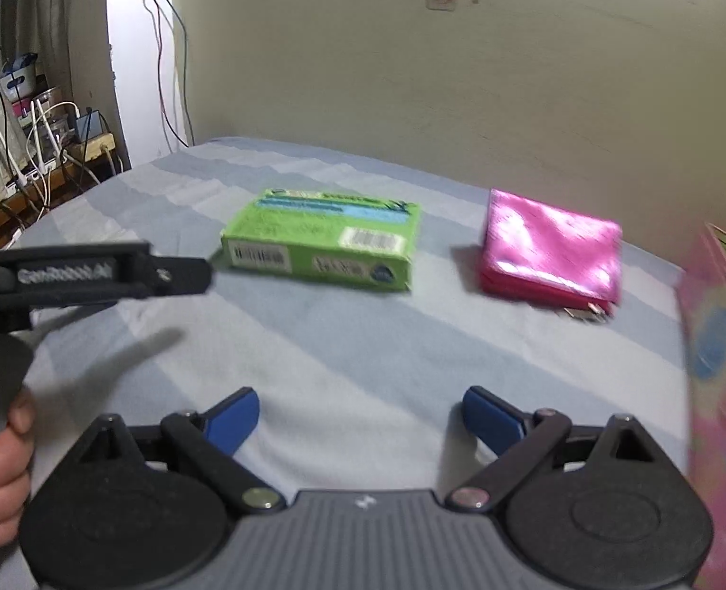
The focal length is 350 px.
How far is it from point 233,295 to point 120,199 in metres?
0.266

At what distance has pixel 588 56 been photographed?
0.721 feet

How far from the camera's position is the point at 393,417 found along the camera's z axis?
123 millimetres

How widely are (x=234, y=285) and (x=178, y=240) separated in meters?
0.084

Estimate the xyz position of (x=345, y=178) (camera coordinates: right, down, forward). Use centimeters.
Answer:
(-1.7, -11.3, 33.0)

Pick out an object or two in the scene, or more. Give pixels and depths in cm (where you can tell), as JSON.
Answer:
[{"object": "shiny pink purse", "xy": [551, 249], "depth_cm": 17.3}, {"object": "pink tin", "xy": [711, 344]}, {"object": "green box", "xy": [328, 245], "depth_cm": 18.2}, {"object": "striped bedsheet", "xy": [357, 344], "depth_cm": 15.3}]

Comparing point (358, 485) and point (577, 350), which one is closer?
point (358, 485)

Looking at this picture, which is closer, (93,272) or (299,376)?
(93,272)

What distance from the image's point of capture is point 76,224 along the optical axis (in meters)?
0.276

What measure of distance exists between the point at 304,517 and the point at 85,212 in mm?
417

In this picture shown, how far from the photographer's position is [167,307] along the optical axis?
0.562 feet

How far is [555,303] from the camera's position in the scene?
0.564 feet

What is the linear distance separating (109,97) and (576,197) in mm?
784

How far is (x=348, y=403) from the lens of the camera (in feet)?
0.421

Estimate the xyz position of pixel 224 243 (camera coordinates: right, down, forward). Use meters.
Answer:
(-0.081, -0.031, 0.195)

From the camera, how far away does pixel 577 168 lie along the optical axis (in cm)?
28.6

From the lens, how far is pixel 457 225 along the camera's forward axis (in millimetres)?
250

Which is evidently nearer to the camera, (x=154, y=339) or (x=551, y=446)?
(x=551, y=446)
